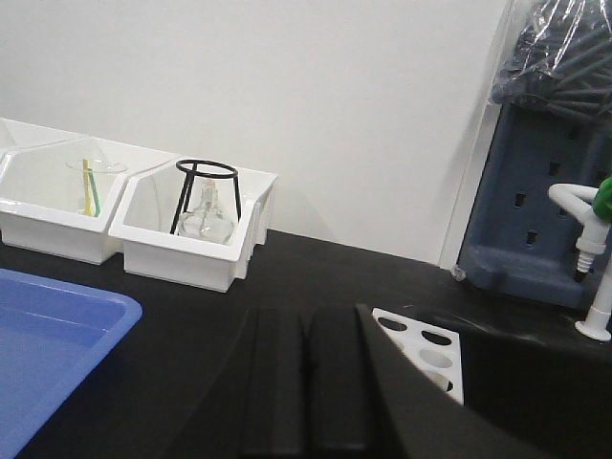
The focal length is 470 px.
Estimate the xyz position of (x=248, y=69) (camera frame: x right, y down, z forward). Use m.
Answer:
(-0.088, -0.237, 0.756)

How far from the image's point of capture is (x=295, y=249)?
74.9 cm

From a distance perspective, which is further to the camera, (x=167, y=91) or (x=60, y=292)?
(x=167, y=91)

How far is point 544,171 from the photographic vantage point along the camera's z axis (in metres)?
0.709

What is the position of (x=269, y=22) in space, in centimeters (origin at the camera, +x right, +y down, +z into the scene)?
(-5.3, -30.2, 73.3)

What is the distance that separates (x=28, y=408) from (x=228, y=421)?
34.5 centimetres

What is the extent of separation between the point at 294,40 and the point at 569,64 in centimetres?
38.5

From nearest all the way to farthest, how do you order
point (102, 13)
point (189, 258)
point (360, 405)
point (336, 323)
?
1. point (360, 405)
2. point (336, 323)
3. point (189, 258)
4. point (102, 13)

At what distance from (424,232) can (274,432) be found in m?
0.746

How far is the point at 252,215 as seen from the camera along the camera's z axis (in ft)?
1.874

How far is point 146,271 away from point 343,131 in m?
0.377

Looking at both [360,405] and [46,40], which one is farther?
[46,40]

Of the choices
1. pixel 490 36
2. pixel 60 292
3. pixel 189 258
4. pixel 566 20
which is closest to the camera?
pixel 60 292

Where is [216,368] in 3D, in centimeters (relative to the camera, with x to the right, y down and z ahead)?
(-7.8, 13.6, 42.8)

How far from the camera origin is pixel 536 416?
46.3 centimetres

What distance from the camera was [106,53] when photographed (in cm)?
77.8

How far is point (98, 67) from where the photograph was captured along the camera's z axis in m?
0.786

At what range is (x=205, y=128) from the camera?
0.789m

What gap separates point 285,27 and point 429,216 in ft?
1.241

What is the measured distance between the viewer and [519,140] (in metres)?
0.702

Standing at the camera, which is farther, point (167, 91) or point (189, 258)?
point (167, 91)

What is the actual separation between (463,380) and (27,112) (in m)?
0.801

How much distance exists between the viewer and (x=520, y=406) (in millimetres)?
474
